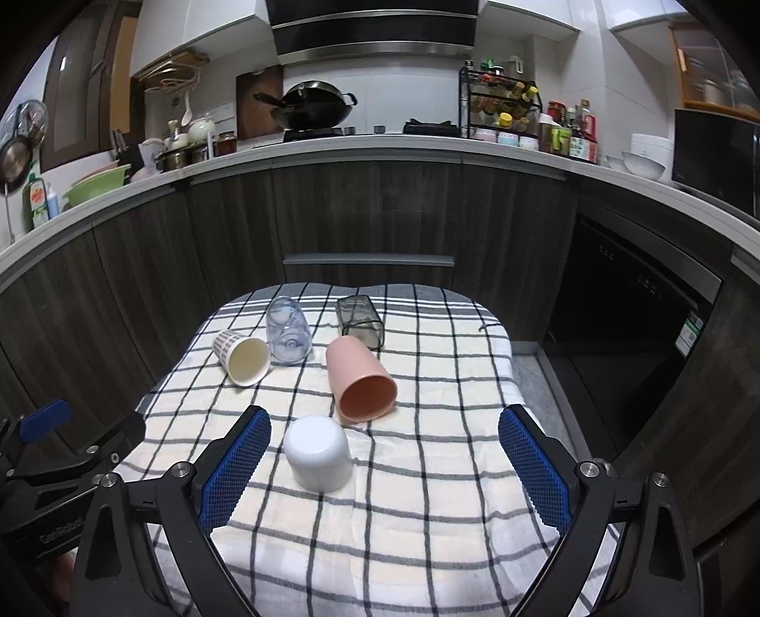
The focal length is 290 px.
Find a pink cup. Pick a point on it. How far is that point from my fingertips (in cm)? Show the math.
Where the fingertips would meet: at (387, 407), depth: about 12.9 cm
Pink cup: at (360, 367), depth: about 33.5 cm
Ahead = object depth - fingertip depth = 33.5 - 12.9 = 20.6 cm
Right of the fingertips: about -2.9 cm
Down from the fingertips: about 1.0 cm
Total distance = sqrt(ahead^2 + right^2 + down^2) = sqrt(20.6^2 + (-2.9)^2 + 1.0^2) = 20.8 cm
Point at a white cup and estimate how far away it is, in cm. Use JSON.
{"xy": [243, 356], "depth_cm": 38.2}
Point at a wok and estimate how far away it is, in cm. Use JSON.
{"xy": [320, 114], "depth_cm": 86.0}
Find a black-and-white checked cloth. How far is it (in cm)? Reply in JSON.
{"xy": [433, 528], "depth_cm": 23.4}
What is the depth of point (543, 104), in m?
0.89
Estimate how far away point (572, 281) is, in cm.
82.8
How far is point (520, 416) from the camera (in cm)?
9.7
